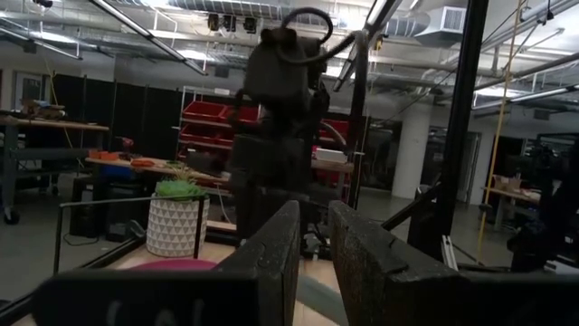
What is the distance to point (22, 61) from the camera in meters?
4.302

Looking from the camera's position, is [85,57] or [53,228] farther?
[85,57]

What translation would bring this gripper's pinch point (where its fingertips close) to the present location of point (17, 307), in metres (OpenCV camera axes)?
(-0.380, 0.172, 0.283)

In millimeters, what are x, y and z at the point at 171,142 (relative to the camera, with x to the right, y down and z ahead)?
(-1442, -279, 3501)

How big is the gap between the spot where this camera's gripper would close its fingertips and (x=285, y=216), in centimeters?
2.4

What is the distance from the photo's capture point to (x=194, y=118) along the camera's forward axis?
11.536ft

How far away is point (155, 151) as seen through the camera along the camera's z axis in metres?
3.477

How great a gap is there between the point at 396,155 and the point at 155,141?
3447 mm

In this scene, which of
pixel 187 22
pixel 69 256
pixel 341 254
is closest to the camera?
pixel 341 254

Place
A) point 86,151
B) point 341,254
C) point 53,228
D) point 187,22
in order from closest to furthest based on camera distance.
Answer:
point 341,254 < point 53,228 < point 86,151 < point 187,22

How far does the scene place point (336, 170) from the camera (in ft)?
8.830

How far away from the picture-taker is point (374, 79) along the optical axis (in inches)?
178.67

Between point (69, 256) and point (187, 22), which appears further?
point (187, 22)

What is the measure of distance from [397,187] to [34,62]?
5.796 meters

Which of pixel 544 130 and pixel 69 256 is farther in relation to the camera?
pixel 544 130

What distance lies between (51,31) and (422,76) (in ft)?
18.487

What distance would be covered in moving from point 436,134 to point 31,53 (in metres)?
6.267

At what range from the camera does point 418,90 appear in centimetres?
454.2

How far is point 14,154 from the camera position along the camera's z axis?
2632 millimetres

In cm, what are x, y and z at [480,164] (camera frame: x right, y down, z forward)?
(279.4, -2.3, 429.1)

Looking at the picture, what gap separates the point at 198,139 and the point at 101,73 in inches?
92.75

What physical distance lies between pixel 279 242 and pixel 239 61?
4.848m

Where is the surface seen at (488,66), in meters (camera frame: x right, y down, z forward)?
(2.526, -1.277, 3.727)

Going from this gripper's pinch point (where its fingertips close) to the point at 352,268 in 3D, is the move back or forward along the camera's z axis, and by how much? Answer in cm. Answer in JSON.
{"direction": "back", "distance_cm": 3.0}

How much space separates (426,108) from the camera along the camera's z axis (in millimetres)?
4561

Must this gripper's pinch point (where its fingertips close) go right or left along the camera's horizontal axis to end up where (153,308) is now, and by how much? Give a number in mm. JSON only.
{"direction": "left", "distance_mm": 27}

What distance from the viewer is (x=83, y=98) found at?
3507mm
